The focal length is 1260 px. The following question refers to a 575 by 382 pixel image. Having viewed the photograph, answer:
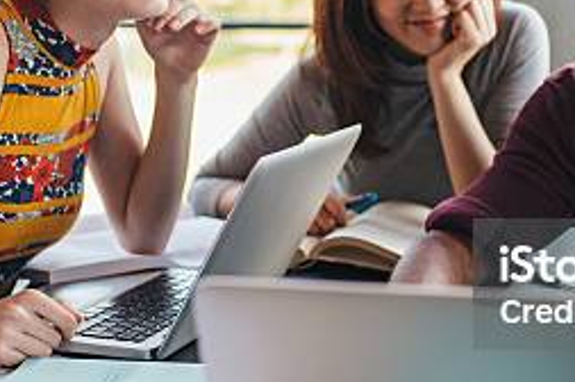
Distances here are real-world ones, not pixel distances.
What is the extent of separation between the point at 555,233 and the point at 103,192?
2.60 feet

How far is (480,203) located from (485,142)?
1.85 ft

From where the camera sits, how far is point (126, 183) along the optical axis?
2.11m

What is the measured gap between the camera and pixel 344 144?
5.40ft

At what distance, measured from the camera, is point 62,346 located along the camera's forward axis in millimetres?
1342

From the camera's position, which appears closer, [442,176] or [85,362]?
[85,362]

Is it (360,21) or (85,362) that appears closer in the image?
(85,362)

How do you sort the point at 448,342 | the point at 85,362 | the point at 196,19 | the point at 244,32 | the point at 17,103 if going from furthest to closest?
the point at 244,32, the point at 196,19, the point at 17,103, the point at 85,362, the point at 448,342

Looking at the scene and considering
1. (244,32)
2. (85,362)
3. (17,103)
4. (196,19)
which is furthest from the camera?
(244,32)

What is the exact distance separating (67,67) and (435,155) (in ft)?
2.71

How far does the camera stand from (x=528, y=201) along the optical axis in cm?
172

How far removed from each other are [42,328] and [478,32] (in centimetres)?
121

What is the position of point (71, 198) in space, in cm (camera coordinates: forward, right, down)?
(184, -31, 1)

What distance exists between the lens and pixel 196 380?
120 cm

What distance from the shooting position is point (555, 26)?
3473 millimetres

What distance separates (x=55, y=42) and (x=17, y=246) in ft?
0.96

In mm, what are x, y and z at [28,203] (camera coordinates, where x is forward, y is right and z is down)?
(1764, -357, 17)

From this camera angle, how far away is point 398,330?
81 cm

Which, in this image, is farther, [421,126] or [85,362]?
[421,126]

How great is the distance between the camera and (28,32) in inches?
68.6

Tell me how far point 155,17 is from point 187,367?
82cm

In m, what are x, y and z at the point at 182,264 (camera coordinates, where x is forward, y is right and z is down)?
(1.77, -0.15, 0.10)

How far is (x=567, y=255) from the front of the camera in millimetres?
1669
